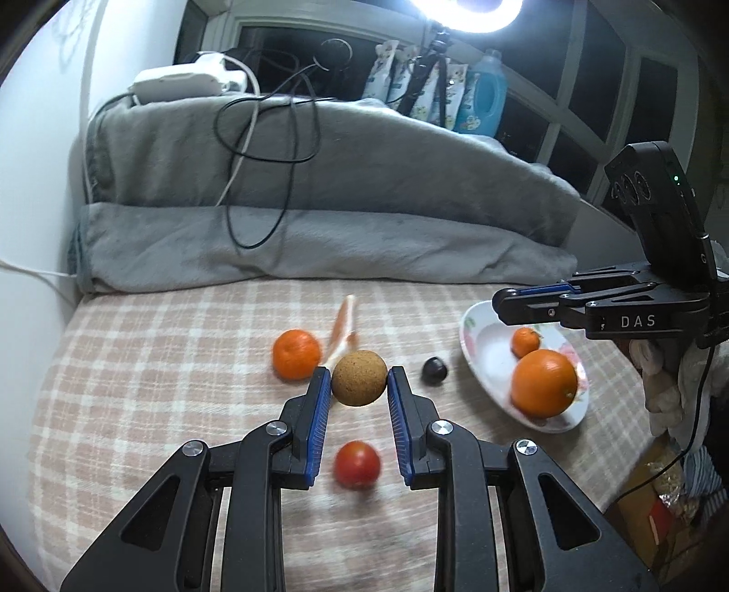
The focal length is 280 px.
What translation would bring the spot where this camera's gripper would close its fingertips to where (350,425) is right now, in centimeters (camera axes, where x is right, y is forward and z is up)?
(-0.7, 7.0, -5.9)

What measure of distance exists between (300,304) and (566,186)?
520 mm

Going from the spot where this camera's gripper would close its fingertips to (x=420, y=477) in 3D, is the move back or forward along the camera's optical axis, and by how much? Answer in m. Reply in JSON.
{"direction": "back", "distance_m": 0.066}

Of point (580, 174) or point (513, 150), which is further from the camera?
point (580, 174)

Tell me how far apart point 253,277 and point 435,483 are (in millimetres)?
290

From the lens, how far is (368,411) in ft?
0.699

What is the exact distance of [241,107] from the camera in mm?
224

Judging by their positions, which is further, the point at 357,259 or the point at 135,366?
the point at 357,259

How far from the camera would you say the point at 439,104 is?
0.599 meters

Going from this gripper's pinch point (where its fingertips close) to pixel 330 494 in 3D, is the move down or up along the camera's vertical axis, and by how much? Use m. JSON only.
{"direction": "down", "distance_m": 0.091}

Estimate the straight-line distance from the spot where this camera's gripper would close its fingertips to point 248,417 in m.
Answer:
0.111

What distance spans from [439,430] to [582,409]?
0.835 ft

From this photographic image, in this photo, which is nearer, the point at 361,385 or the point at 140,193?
the point at 361,385

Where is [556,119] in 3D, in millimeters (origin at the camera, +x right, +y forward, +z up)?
(1055, 977, 979)

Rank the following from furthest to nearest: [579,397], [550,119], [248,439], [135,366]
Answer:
[550,119] > [579,397] > [135,366] > [248,439]

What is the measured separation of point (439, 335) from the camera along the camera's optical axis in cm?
30.0

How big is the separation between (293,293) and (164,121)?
0.254 m

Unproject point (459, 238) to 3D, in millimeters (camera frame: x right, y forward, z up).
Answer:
(144, 377, 92)

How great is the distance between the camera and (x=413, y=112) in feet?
2.028

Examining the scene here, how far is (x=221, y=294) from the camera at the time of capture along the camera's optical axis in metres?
0.275

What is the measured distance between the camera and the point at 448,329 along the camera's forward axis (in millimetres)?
310

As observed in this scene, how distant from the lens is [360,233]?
320mm

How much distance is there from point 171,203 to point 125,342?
0.171 metres

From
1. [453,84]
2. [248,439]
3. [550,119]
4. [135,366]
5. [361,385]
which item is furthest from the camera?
[550,119]

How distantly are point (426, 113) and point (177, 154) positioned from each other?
62.6 cm

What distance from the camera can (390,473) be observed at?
6.78 inches

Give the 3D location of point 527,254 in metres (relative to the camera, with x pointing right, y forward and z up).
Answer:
(0.289, 0.417, 0.083)
